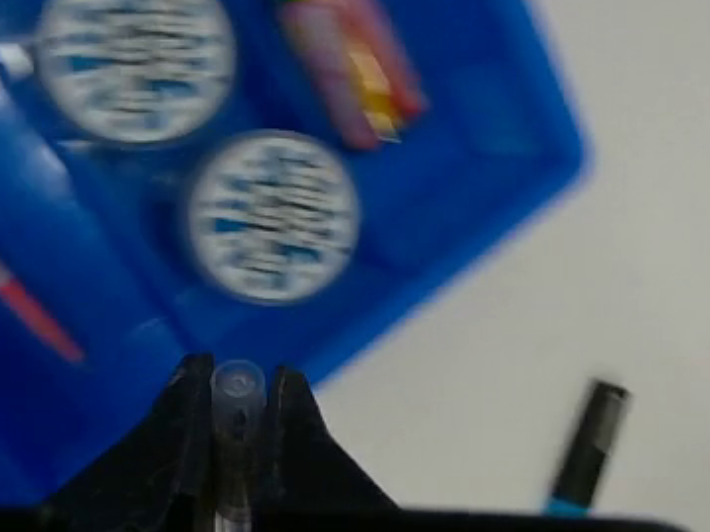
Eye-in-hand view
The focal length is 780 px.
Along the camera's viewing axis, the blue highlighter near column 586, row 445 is 0.454 metres out.
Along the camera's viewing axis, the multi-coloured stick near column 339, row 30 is 0.312 metres out.
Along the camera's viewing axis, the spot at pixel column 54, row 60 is 0.238 metres out.
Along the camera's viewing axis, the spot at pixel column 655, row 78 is 0.453 metres out.
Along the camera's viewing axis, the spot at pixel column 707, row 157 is 0.480 metres out.
